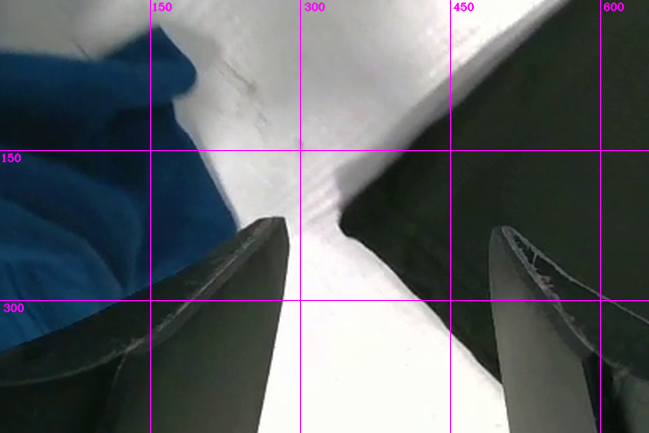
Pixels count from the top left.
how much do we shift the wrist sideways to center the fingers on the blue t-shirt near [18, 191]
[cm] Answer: Lining my fingers up with the blue t-shirt near [18, 191] takes a sideways move of 7.1 cm to the left.
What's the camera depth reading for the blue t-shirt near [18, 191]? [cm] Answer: The blue t-shirt near [18, 191] sits 12.5 cm from the camera.
